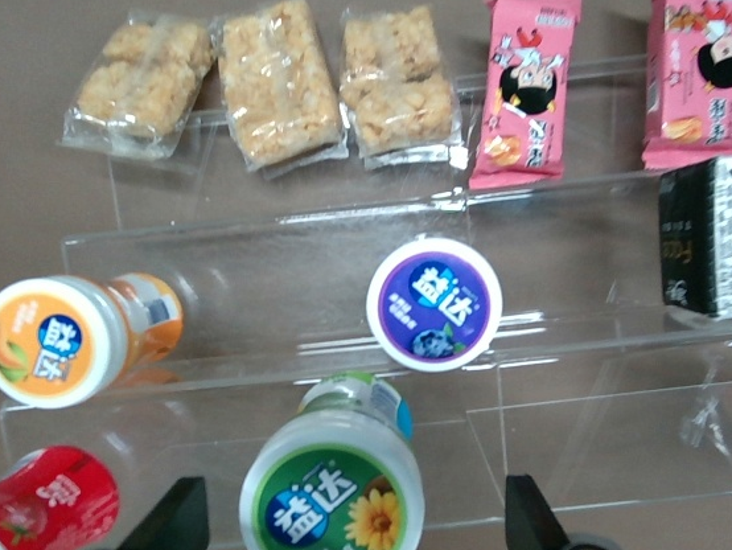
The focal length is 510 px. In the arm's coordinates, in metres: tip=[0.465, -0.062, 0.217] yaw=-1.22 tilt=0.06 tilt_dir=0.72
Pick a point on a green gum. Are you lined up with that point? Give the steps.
Green gum: at (332, 503)
Where the gripper would land: (361, 481)
Offset right in the image: about -0.008 m
Offset up in the image: about -0.004 m
Image right, in the arm's axes = (cos(yaw), sin(yaw)) = (cos(-1.22), sin(-1.22)) = (0.344, -0.939)
Image up, in the arm's axes = (-sin(yaw), cos(yaw)) = (0.939, 0.344)
Move = offset right * image right + offset up * image up = -0.008 * (0.344, -0.939) + (-0.004) * (0.939, 0.344) = (-0.007, 0.006) m
Goal = tip + move = (0.465, -0.062) + (-0.007, 0.006) = (0.458, -0.056) m
Length of the move = sqrt((-0.007)^2 + 0.006^2) = 0.009 m
Lined up (within 0.02 m)? 0.009 < 0.02, so yes
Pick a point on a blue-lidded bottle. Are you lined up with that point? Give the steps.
Blue-lidded bottle: at (434, 306)
Where the gripper would land: (361, 481)
Offset right in the image: about 0.025 m
Offset up in the image: about 0.049 m
Image right, in the arm's axes = (cos(yaw), sin(yaw)) = (cos(-1.22), sin(-1.22)) = (0.344, -0.939)
Image up, in the arm's axes = (-sin(yaw), cos(yaw)) = (0.939, 0.344)
Move = offset right * image right + offset up * image up = 0.025 * (0.344, -0.939) + 0.049 * (0.939, 0.344) = (0.055, -0.007) m
Goal = tip + move = (0.465, -0.062) + (0.055, -0.007) = (0.520, -0.069) m
Length of the move = sqrt(0.055^2 + (-0.007)^2) = 0.055 m
Lined up (within 0.02 m)? 0.055 >= 0.02, so no
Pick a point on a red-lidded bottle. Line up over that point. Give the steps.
Red-lidded bottle: at (31, 510)
Where the gripper would land: (361, 481)
Offset right in the image: about -0.128 m
Offset up in the image: about -0.023 m
Image right, in the arm's axes = (cos(yaw), sin(yaw)) = (cos(-1.22), sin(-1.22)) = (0.344, -0.939)
Image up, in the arm's axes = (-sin(yaw), cos(yaw)) = (0.939, 0.344)
Move = offset right * image right + offset up * image up = -0.128 * (0.344, -0.939) + (-0.023) * (0.939, 0.344) = (-0.066, 0.112) m
Goal = tip + move = (0.465, -0.062) + (-0.066, 0.112) = (0.399, 0.050) m
Length of the move = sqrt((-0.066)^2 + 0.112^2) = 0.130 m
Lined up already (within 0.02 m)? 0.130 >= 0.02, so no
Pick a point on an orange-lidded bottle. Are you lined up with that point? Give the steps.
Orange-lidded bottle: at (64, 340)
Where the gripper would land: (361, 481)
Offset right in the image: about -0.126 m
Offset up in the image: about 0.039 m
Image right, in the arm's axes = (cos(yaw), sin(yaw)) = (cos(-1.22), sin(-1.22)) = (0.344, -0.939)
Image up, in the arm's axes = (-sin(yaw), cos(yaw)) = (0.939, 0.344)
Move = offset right * image right + offset up * image up = -0.126 * (0.344, -0.939) + 0.039 * (0.939, 0.344) = (-0.007, 0.132) m
Goal = tip + move = (0.465, -0.062) + (-0.007, 0.132) = (0.458, 0.070) m
Length of the move = sqrt((-0.007)^2 + 0.132^2) = 0.132 m
Lined up (within 0.02 m)? 0.132 >= 0.02, so no
